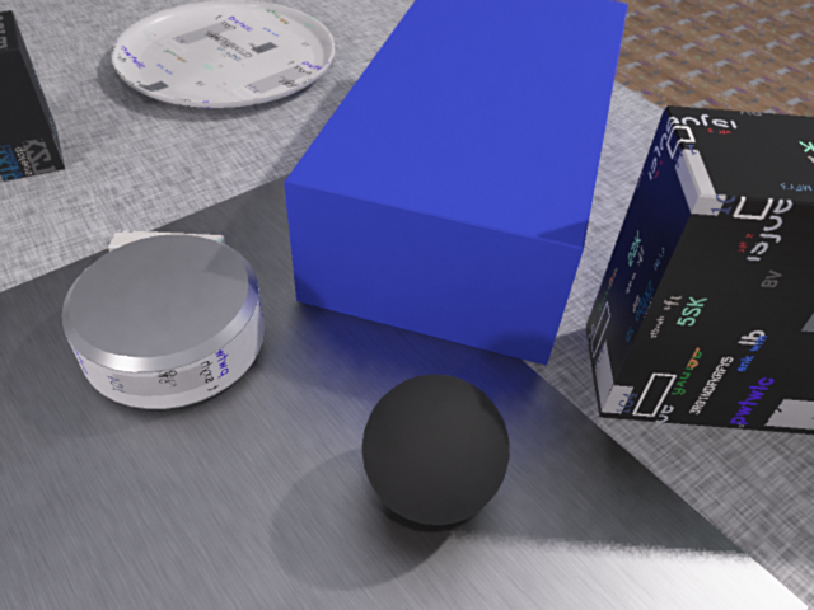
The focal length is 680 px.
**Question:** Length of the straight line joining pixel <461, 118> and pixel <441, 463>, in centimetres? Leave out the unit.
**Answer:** 17.9

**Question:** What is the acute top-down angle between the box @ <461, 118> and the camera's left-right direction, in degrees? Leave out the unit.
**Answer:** 73

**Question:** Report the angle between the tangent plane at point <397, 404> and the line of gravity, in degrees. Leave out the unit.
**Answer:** 54

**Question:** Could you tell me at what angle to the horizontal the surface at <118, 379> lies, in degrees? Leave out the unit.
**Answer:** 90

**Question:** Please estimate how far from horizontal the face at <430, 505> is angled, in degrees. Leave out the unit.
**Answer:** 77

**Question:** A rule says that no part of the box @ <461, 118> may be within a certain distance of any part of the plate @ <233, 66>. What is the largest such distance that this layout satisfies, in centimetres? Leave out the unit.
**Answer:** 6.7

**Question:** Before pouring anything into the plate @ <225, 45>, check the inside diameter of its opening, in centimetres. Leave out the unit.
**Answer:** 16.0

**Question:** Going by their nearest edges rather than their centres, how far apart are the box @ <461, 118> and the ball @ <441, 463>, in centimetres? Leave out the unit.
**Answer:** 5.0

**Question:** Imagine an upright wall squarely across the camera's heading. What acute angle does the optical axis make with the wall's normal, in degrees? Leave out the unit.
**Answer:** 47

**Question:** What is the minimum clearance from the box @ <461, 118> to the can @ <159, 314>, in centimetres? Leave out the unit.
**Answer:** 1.9

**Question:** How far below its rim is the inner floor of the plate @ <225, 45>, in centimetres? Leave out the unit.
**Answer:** 1.0

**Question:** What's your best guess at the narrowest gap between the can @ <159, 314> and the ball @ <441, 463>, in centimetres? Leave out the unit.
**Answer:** 7.1

